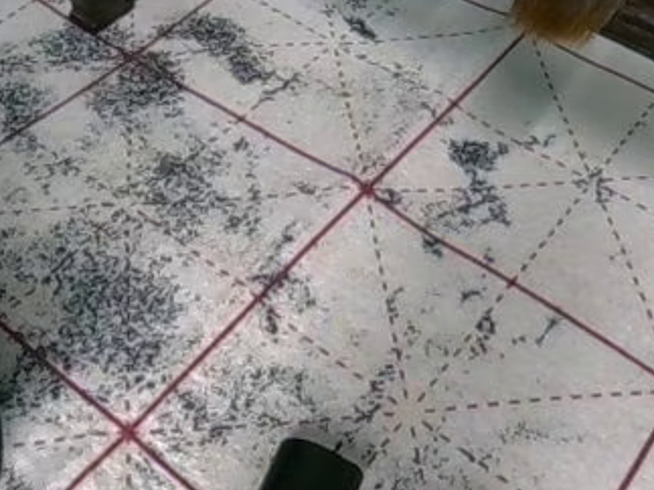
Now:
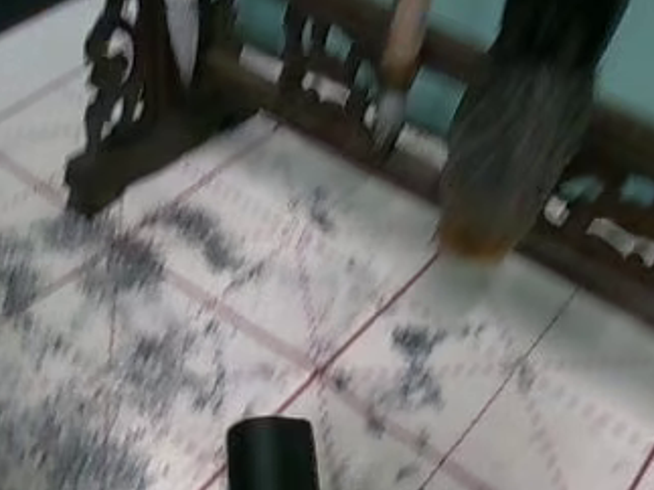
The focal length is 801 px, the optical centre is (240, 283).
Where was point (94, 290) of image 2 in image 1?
[105, 109]
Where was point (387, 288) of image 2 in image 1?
[440, 99]
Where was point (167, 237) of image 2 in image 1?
[185, 50]
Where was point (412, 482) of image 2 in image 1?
[477, 306]
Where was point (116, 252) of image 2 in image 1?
[128, 67]
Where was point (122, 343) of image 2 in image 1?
[140, 163]
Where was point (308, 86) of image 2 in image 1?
out of view
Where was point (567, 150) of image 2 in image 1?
out of view
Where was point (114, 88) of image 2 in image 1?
out of view
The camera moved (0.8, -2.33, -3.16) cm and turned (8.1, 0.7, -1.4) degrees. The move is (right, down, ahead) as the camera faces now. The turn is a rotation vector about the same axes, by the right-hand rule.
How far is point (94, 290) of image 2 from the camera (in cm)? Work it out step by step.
In image 1: (105, 109)
Lens distortion: small
Without the rotation = (105, 109) rotated by (-8.1, -0.7, 1.4) degrees = (101, 221)
Disparity in y = 221 − 290 = -69 px
Pixels from centre = 221 − 283 = -62 px
Depth = (focal length × move down − pixels from centre × move ahead) / disparity = (801 × (-2.33) − (-62) × (-3.16)) / (-69) = (-1866.33 − 195.92) / (-69) = -2062.25 / (-69) = 29.9 cm
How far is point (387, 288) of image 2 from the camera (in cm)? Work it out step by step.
In image 1: (440, 99)
Lens distortion: small
Without the rotation = (440, 99) rotated by (-8.1, -0.7, 1.4) degrees = (428, 220)
Disparity in y = 220 − 288 = -68 px
Pixels from centre = 220 − 283 = -63 px
Depth = (focal length × move down − pixels from centre × move ahead) / disparity = (801 × (-2.33) − (-63) × (-3.16)) / (-68) = (-1866.33 − 199.08) / (-68) = -2065.41 / (-68) = 30.4 cm
